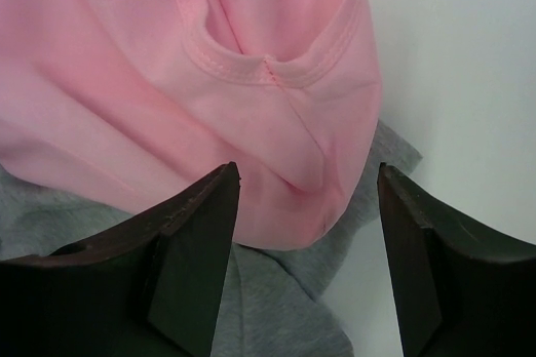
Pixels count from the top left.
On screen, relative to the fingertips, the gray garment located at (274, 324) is lower.
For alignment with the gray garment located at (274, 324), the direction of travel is left.
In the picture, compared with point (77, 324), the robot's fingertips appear higher.
